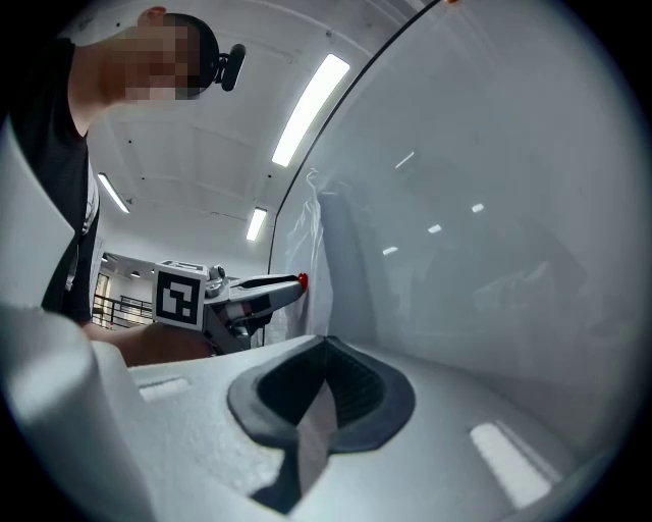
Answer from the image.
Comparing the spot at pixel (205, 319) with the spot at pixel (201, 152), the nearer to the camera is the spot at pixel (205, 319).
The straight-line distance between the spot at pixel (251, 142) and the spot at pixel (215, 258) is 11.0 feet.
Measured from the camera, the spot at pixel (272, 305) is 0.6 feet away.
The scene depth at the spot at pixel (199, 229) is 11.9 feet.
In the real scene, the spot at pixel (199, 229) and the spot at pixel (272, 305) are separated by 16.5 feet, point to point.
The camera is separated from the spot at pixel (215, 258) by 13.0 feet.
Between the spot at pixel (251, 142) and the spot at pixel (217, 236), the one that lies farther from the camera is the spot at pixel (217, 236).
